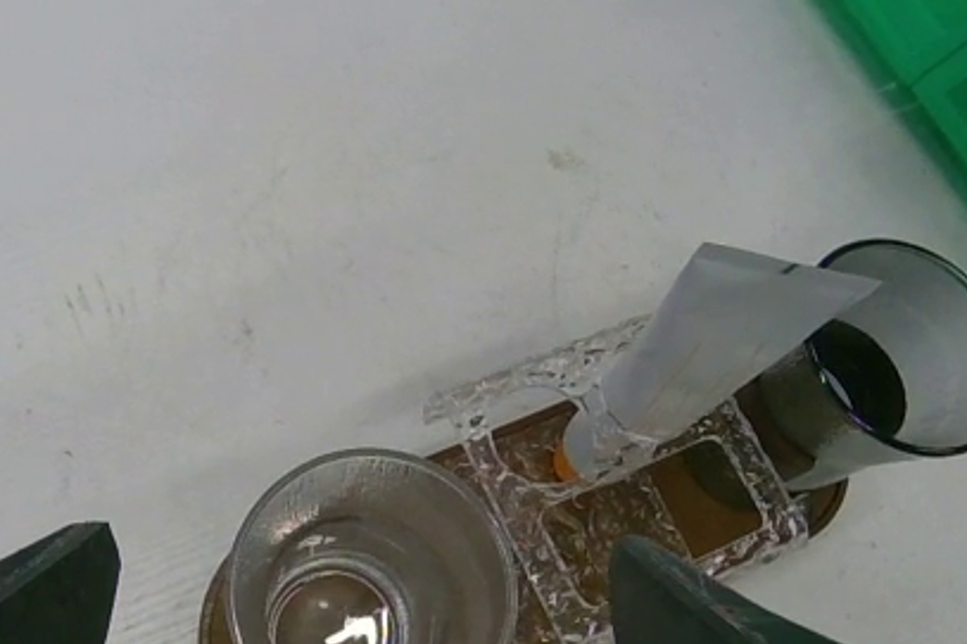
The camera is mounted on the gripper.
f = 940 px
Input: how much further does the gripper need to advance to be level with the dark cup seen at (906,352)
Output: Approximately 7.1 in.
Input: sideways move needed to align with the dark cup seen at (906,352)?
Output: Right: 8.1 in.
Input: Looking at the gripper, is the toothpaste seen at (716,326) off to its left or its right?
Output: Right.
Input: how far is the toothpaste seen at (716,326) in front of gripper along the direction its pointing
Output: Approximately 4.6 in.
